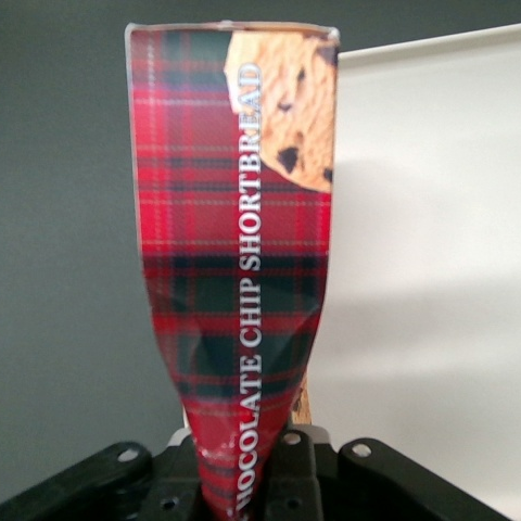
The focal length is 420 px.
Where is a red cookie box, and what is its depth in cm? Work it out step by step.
Location: (232, 261)
Endpoints: (143, 271), (327, 271)
Size in pixels = 327 - 143 = 184 px
Actual size ≈ 3.4 cm
Depth = focal length × actual size / size in pixels = 420 × 3.4 / 184 = 7.8 cm
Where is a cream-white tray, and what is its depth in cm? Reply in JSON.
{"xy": [475, 283], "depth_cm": 21.2}
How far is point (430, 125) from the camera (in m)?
0.214
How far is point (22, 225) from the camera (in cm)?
25.0
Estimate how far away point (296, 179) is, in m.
0.077
